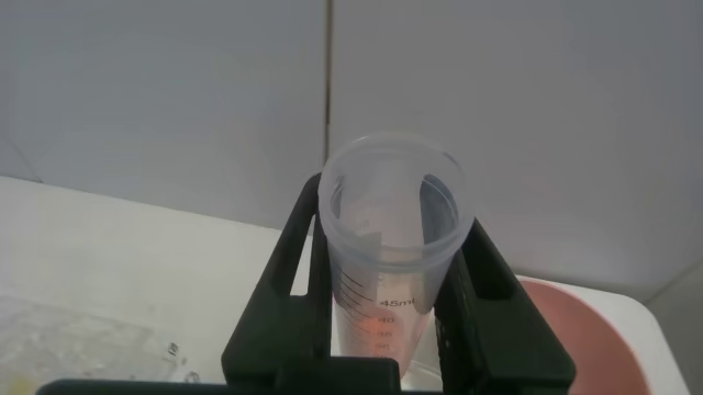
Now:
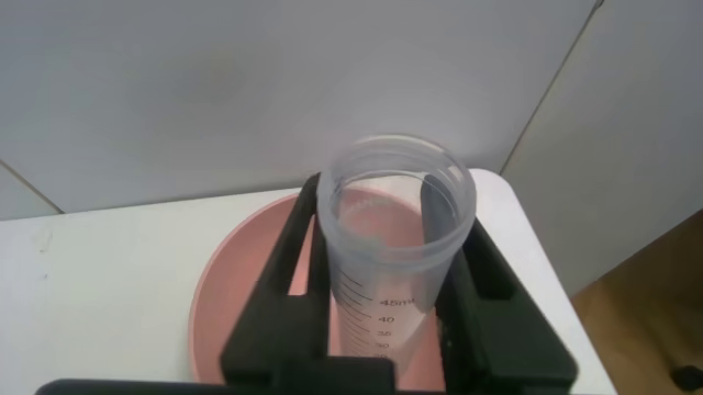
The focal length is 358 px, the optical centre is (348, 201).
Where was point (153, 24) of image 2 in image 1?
[467, 164]
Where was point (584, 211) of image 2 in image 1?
out of view
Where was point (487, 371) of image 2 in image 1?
on the gripper
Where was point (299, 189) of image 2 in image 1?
hidden
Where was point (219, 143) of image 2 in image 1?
hidden
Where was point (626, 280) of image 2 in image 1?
out of view
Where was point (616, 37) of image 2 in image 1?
out of view
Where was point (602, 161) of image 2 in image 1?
out of view
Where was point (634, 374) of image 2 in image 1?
out of view
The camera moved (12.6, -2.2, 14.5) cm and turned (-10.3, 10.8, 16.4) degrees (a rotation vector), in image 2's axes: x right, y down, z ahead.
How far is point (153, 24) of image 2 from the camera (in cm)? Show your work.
In image 1: (467, 164)
Lens distortion: small
Without the rotation = (467, 164) rotated by (10.3, -10.8, -16.4) degrees = (376, 77)
Shift in x = 376 - 153 = 223 px
Pixels from centre = 376 - 348 = 28 px
Depth = (focal length * move right - pixels from centre * move ahead) / shift = (358 * 12.6 - 28 * 14.5) / 223 = (4510.8 - 406) / 223 = 4104.8 / 223 = 18.4 cm
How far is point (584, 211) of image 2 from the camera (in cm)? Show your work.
In image 1: out of view, so can't triangulate
Depth by eye ~ 44.1 cm
